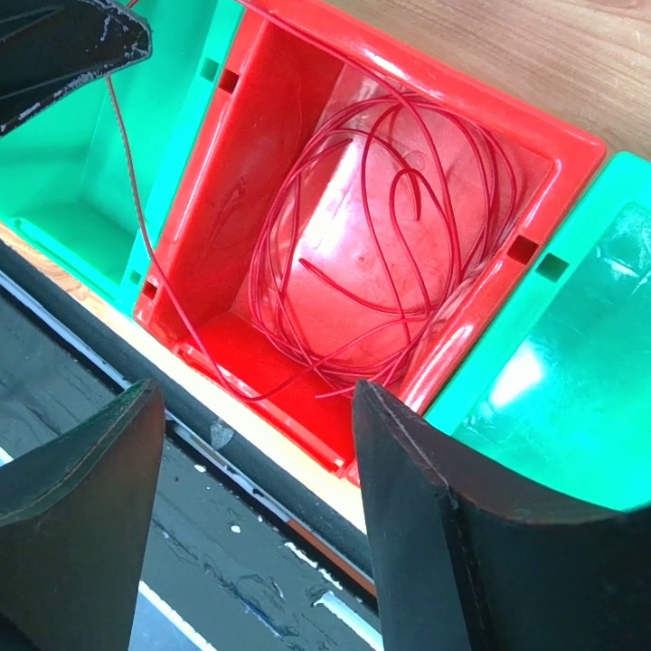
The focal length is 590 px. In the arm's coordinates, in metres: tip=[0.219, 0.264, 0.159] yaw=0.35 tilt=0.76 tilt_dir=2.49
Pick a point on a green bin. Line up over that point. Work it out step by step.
Green bin: pixel (648, 381)
Going straight down, the gripper lands at: (400, 288)
Offset right in the image ≈ 0.103 m
Offset up in the image ≈ -0.030 m
Image right, in the arm's axes = (cos(yaw), sin(yaw)) = (cos(0.35), sin(0.35)) = (0.939, 0.343)
Image up, in the arm's axes = (-sin(yaw), cos(yaw)) = (-0.343, 0.939)
Move = offset right · image right + offset up · image up = 0.103 · (0.939, 0.343) + (-0.030) · (-0.343, 0.939) = (0.107, 0.007) m
New position = tip + move = (0.219, 0.264) + (0.107, 0.007) = (0.326, 0.271) m
Distance to move = √(0.107² + 0.007²) = 0.107 m
Already lined up (within 0.02 m)? 0.107 ≥ 0.02, so no
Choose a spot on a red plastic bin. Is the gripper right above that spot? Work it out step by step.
Red plastic bin: pixel (283, 75)
Going straight down, the gripper lands at: (400, 288)
Offset right in the image ≈ -0.036 m
Offset up in the image ≈ 0.089 m
Image right, in the arm's axes = (cos(yaw), sin(yaw)) = (cos(0.35), sin(0.35)) = (0.939, 0.343)
Image up, in the arm's axes = (-sin(yaw), cos(yaw)) = (-0.343, 0.939)
Move = offset right · image right + offset up · image up = -0.036 · (0.939, 0.343) + 0.089 · (-0.343, 0.939) = (-0.064, 0.071) m
New position = tip + move = (0.219, 0.264) + (-0.064, 0.071) = (0.155, 0.335) m
Distance to move = √((-0.064)² + 0.071²) = 0.096 m
Lined up (within 0.02 m)? 0.096 ≥ 0.02, so no
